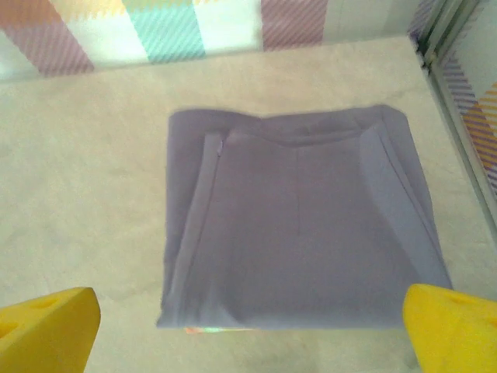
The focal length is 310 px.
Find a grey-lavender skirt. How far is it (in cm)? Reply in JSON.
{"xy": [299, 233], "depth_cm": 26.6}
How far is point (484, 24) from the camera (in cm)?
37.7
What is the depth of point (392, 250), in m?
0.249
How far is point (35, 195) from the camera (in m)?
0.385
